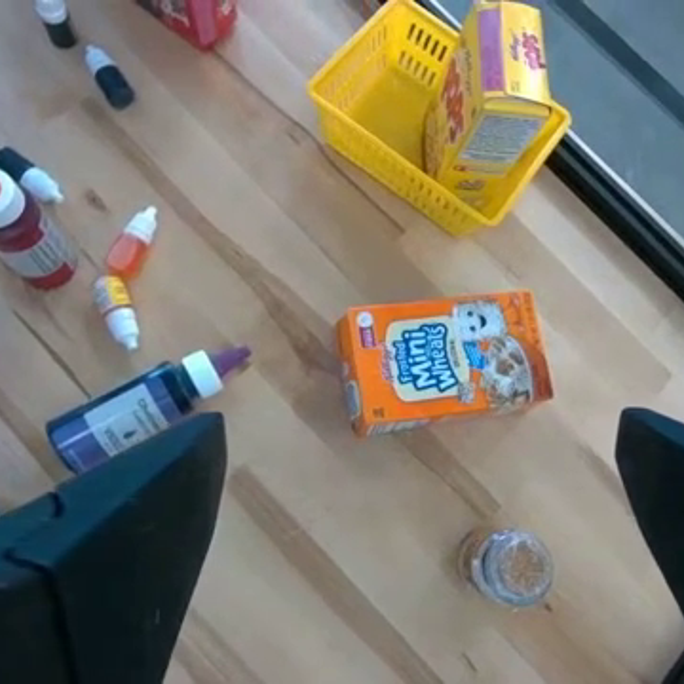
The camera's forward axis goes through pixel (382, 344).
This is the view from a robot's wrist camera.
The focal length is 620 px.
Prompt: Using camera axes x right, y up, z backward, what displacement in mm would take the gripper's fingertips to the small jar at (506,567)?
Response: (58, -107, -225)

